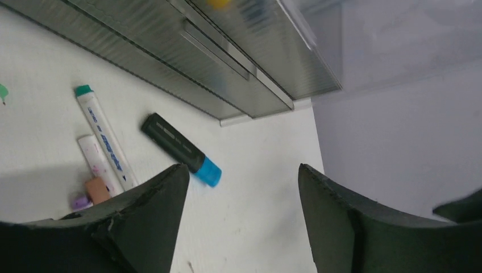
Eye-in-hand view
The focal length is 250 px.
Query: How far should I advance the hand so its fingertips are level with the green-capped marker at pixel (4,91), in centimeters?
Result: About 3.8 cm
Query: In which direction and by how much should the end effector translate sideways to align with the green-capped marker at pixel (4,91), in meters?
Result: 0.149 m to the left
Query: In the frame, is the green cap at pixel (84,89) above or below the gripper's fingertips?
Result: Above
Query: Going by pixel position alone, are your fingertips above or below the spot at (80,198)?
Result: Above
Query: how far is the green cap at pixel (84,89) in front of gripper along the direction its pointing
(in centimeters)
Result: About 7.1 cm
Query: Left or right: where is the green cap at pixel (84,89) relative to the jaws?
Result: Left
